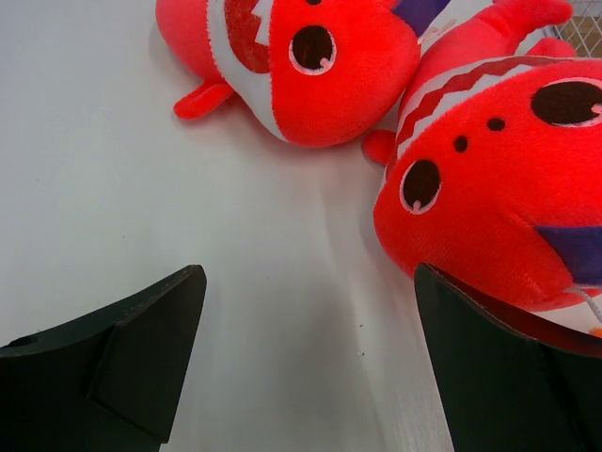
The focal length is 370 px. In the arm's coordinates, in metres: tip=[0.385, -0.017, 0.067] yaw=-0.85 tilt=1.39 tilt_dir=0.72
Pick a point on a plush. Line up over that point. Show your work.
Plush: at (318, 68)
Spot straight below the gripper: (309, 310)
Offset right in the picture ~ 0.005 m
Offset up in the picture ~ 0.098 m
Picture right, in the arm's axes = (cos(yaw), sin(yaw)) = (cos(-0.85), sin(-0.85)) = (0.660, -0.751)
Picture up, in the arm's axes = (-sin(yaw), cos(yaw)) = (0.751, 0.660)
Move = offset right * picture right + offset up * picture up = 0.005 * (0.660, -0.751) + 0.098 * (0.751, 0.660) = (0.077, 0.061) m
New position = tip + move = (0.385, -0.017) + (0.077, 0.061) = (0.462, 0.044) m
Distance to move = sqrt(0.077**2 + 0.061**2) = 0.098 m
Already lined up (within 0.02 m)? 0.098 >= 0.02, so no
